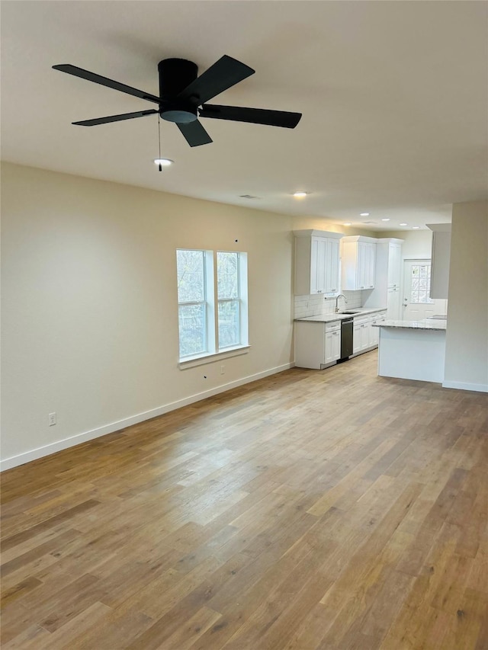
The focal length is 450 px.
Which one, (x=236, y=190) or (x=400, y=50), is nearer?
(x=400, y=50)

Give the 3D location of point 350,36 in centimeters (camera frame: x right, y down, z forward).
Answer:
(42, -114, 178)

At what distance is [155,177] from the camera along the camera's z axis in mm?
4438

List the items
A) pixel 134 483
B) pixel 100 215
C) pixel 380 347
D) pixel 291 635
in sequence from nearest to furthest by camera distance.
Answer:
pixel 291 635 < pixel 134 483 < pixel 100 215 < pixel 380 347

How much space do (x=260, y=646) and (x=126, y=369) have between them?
11.0 feet

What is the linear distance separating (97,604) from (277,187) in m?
4.14

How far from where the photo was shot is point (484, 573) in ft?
8.25

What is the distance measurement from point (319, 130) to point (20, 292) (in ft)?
9.20

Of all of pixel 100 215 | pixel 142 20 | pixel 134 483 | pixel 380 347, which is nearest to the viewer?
pixel 142 20

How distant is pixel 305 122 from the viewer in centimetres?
281

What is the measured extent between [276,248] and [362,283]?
3141 mm

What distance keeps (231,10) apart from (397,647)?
106 inches

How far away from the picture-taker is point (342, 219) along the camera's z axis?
8.40 meters

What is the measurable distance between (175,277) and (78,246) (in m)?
1.39

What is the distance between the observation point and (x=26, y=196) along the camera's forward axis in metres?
3.91

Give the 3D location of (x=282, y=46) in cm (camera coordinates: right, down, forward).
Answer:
(16, -115, 186)

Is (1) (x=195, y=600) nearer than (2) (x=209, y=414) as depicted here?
Yes

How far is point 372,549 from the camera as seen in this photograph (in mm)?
2742

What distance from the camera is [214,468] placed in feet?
12.8

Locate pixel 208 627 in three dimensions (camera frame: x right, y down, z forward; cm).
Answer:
(-17, 143, 213)

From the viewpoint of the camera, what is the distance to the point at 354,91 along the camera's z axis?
2334 millimetres

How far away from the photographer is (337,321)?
8.06 metres

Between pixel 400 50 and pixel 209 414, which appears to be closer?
pixel 400 50
